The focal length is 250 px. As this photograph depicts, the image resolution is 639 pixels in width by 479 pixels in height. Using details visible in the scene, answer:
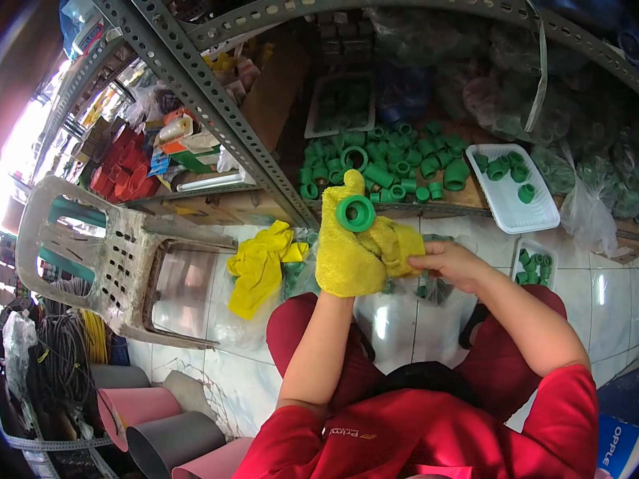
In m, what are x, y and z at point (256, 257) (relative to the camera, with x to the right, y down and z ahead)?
(-0.209, 0.059, 0.792)

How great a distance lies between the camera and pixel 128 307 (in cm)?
52.3

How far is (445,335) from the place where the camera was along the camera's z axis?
0.709m

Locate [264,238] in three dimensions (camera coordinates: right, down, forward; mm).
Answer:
(-192, -3, 840)

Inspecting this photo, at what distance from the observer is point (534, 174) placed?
0.457m

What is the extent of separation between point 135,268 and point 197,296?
50.7 cm

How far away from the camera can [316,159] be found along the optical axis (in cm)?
63.6

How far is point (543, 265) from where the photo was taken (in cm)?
64.6

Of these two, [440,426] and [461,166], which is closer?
[440,426]

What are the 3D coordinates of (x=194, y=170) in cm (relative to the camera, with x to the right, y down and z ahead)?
(-39.6, -22.0, 68.4)

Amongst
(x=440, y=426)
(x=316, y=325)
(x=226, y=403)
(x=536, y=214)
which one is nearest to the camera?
(x=440, y=426)

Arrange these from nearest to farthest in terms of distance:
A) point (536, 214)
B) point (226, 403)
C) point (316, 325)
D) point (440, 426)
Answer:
point (440, 426)
point (316, 325)
point (536, 214)
point (226, 403)

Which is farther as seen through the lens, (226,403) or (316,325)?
(226,403)

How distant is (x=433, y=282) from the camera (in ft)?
2.306

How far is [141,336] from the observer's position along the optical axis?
57.7 cm

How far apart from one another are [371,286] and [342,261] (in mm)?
73

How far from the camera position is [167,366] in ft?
3.177

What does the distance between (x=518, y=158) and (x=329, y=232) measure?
1.979 feet

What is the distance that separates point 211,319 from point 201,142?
0.781 meters

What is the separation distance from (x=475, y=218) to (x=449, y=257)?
62.2 centimetres

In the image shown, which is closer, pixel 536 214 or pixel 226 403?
pixel 536 214

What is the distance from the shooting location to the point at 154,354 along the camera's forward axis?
1012 millimetres

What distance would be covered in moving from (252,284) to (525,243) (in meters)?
1.030
